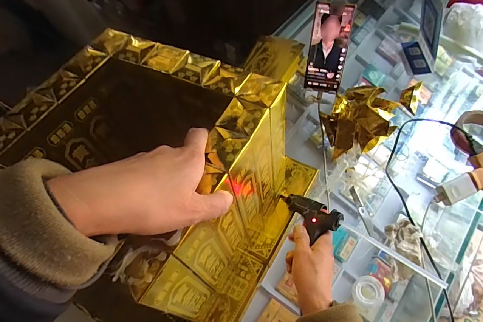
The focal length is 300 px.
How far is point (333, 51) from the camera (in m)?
0.591
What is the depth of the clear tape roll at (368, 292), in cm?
47.4
